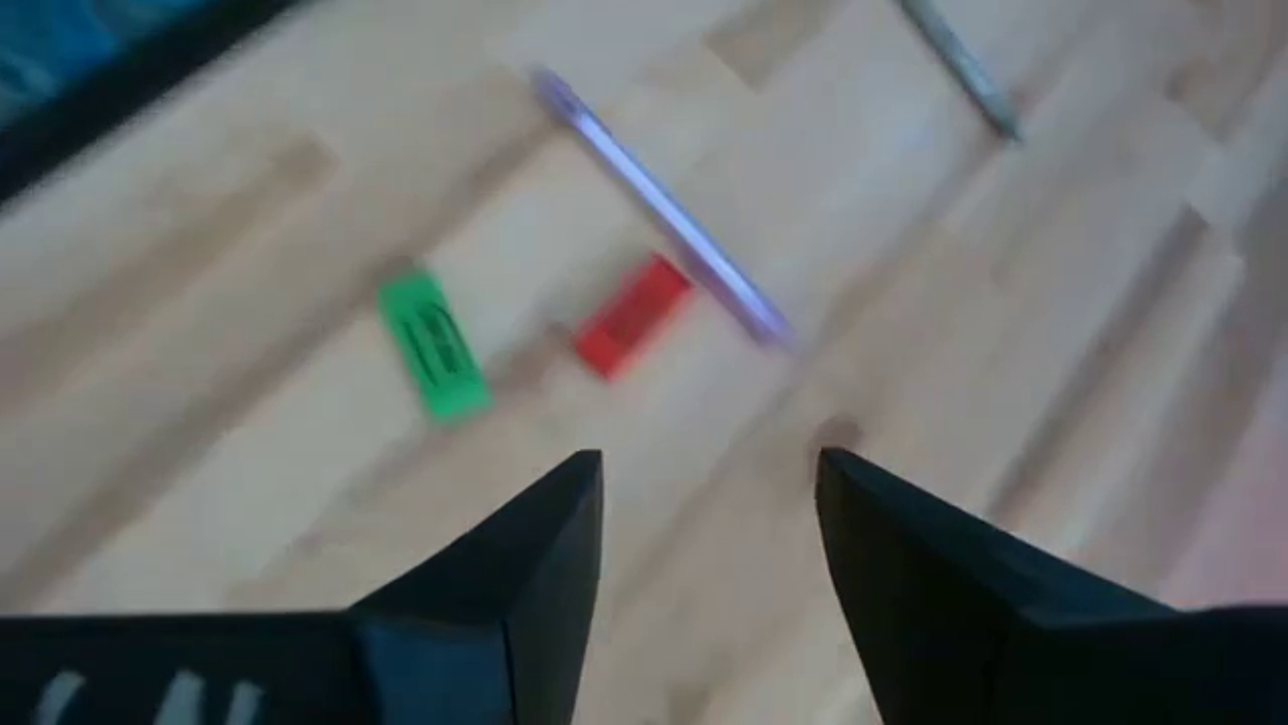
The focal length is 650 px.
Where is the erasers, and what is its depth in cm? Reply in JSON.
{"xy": [632, 317], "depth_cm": 23.8}
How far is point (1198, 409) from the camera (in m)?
0.30
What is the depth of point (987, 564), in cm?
6.6
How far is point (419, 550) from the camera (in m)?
0.21
